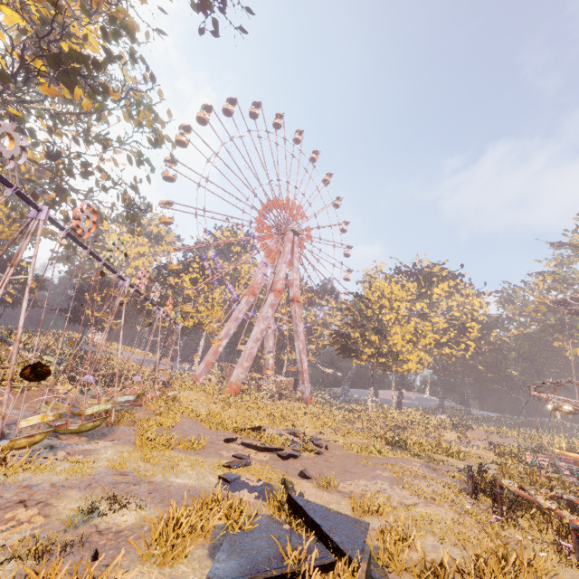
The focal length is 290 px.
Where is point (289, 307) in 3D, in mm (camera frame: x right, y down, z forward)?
(-116, 4540, 74500)

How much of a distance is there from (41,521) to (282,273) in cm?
3964

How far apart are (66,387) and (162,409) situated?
16.8 feet

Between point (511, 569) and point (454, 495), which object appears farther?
point (454, 495)

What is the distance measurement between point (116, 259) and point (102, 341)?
3.69 meters

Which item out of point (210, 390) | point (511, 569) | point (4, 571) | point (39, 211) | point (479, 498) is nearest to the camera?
point (4, 571)

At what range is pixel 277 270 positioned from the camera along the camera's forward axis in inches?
1761

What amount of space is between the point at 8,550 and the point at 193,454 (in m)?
6.13

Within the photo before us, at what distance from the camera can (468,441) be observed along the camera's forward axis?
38.8 m

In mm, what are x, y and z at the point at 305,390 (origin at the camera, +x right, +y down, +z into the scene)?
(2387, 15211, 43656)

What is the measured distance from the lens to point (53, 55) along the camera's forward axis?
43.9 feet

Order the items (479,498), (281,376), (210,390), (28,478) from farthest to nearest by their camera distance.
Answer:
(281,376) → (210,390) → (479,498) → (28,478)

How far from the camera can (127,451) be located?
9242 mm

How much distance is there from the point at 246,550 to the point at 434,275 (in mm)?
55650

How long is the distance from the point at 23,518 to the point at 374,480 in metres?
9.22

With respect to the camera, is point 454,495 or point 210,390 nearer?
point 454,495

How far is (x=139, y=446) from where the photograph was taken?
32.2ft

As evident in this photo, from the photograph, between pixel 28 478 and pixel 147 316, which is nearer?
pixel 28 478

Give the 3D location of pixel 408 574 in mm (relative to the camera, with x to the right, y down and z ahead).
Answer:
(2093, 5022, 5094)

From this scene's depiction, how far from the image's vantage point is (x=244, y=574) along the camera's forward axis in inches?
164

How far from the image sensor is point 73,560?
4188 millimetres

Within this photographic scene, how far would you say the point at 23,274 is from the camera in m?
43.1

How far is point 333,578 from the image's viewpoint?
4.64 meters
